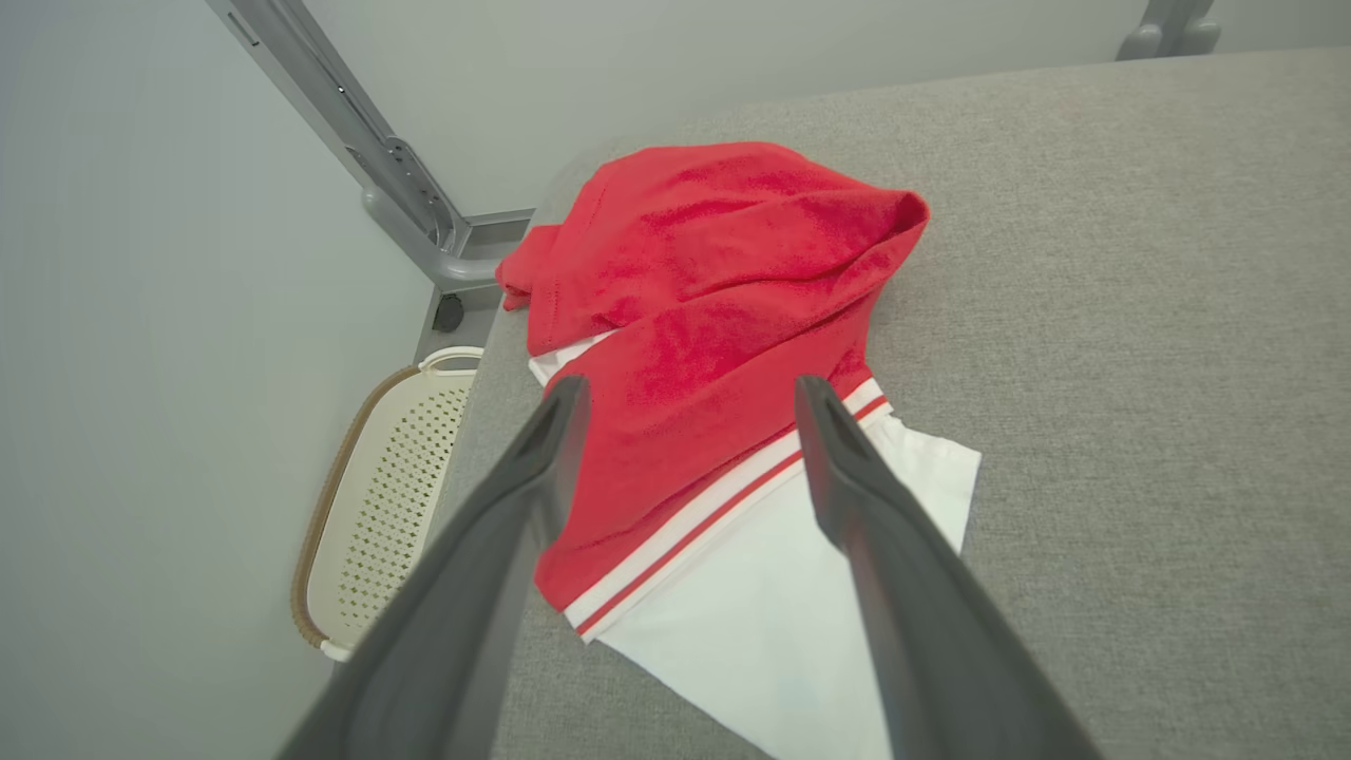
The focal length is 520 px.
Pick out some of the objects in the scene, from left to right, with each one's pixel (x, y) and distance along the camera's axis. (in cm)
white plastic basket: [370, 520], 55.4 cm
red and white cloth: [691, 289], 25.3 cm

